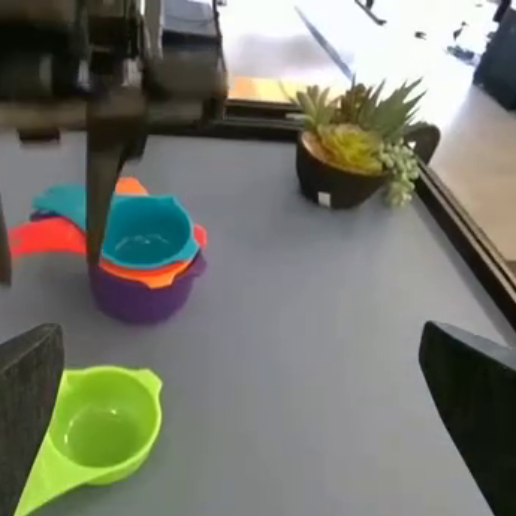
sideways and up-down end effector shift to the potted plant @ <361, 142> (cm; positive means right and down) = +13, -1
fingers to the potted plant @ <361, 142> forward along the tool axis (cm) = 38
